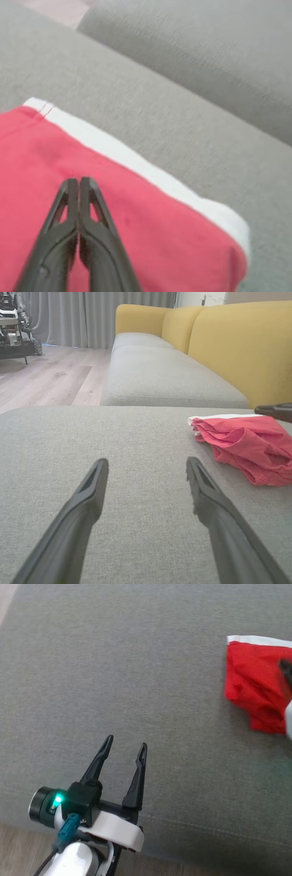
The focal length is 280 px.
What's the depth to the point at 266,169?

Along the camera's viewing axis, the point at 266,169 is 282 mm out.

Is the point at 254,240 farther from the camera than the point at 190,109, or is it the other way around?

Of the pair the point at 254,240 and the point at 190,109, the one farther out is the point at 190,109.

Work out how much farther the point at 35,34 lies from the camera than the point at 221,193 does.

Taking the point at 221,193 as the reference, the point at 35,34 is farther away by 103 mm.

Estimate the distance from the camera to the point at 204,126.

The distance between the camera and the point at 204,126 comes out to 302 mm.

